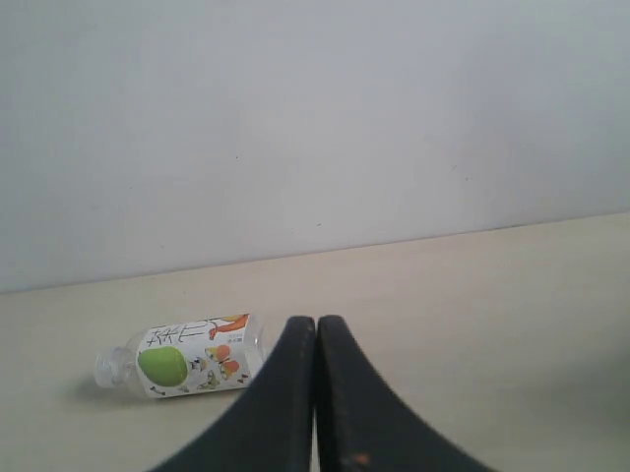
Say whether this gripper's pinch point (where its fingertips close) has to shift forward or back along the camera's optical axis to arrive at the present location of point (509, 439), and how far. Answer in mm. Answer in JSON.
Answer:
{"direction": "forward", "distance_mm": 262}

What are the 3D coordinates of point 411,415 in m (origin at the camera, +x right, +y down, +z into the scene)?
(0.015, 0.031, 0.076)

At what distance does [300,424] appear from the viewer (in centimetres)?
7.3

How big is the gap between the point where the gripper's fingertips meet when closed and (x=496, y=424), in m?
0.341

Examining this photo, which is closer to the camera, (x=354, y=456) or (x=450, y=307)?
(x=354, y=456)

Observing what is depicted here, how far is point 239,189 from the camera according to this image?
2.209 ft

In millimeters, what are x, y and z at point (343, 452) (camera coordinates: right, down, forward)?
(4, 31, 65)

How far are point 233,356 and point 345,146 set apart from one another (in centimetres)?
30.7

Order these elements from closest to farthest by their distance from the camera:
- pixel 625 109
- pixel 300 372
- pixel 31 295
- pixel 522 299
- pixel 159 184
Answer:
pixel 300 372 < pixel 522 299 < pixel 625 109 < pixel 159 184 < pixel 31 295

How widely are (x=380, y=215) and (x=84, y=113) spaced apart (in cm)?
41.5

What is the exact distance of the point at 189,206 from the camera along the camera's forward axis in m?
0.691

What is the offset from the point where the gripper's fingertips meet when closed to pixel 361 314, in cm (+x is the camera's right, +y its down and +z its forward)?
(5.6, 8.0, 44.0)

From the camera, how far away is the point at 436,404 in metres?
0.425

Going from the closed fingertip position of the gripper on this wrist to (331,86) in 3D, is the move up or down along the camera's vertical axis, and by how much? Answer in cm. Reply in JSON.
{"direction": "up", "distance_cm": 19.3}

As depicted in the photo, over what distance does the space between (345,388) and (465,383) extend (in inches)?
15.67

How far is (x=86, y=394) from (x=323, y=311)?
0.899 feet

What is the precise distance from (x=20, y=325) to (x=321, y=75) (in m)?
0.543

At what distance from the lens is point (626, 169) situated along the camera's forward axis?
62.6 cm

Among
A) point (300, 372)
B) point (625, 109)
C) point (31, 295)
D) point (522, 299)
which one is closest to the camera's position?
point (300, 372)

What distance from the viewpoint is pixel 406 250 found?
26.36 inches

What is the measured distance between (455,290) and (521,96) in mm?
247

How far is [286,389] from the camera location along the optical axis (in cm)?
8.2

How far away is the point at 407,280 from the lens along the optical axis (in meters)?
0.604

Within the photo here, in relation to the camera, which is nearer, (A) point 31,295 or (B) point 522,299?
(B) point 522,299

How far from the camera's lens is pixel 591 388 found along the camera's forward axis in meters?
0.409

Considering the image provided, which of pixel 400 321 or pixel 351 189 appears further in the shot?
pixel 351 189

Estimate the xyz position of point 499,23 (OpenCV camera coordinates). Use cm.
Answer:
(20.9, -21.8, 54.9)
